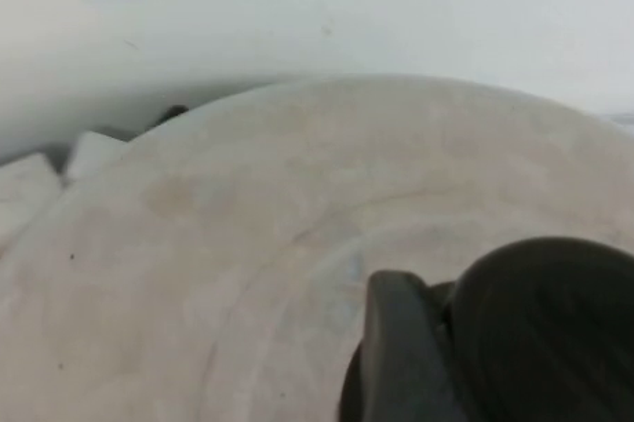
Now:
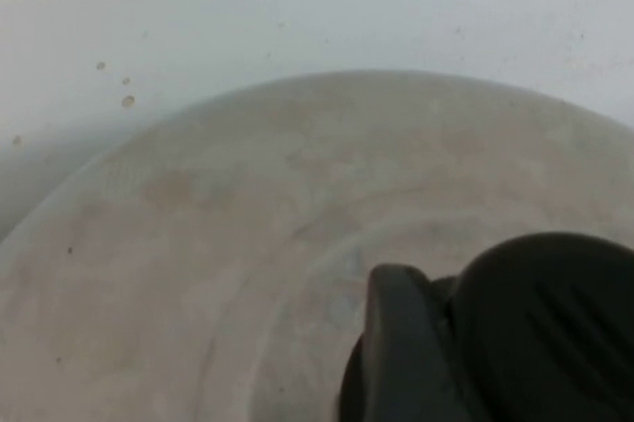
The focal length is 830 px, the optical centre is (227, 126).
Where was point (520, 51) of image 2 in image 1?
[602, 61]
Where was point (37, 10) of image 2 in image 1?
out of view
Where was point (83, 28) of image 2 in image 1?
out of view
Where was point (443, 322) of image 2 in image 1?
on the gripper
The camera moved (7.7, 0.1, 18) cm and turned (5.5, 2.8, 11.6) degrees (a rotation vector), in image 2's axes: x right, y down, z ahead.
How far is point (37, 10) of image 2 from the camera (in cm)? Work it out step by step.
Same point in image 1: out of view, so can't triangulate
Estimated depth ≈ 28.2 cm
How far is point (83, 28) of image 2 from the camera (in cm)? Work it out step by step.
Same point in image 1: out of view, so can't triangulate
Estimated depth ≈ 29.5 cm
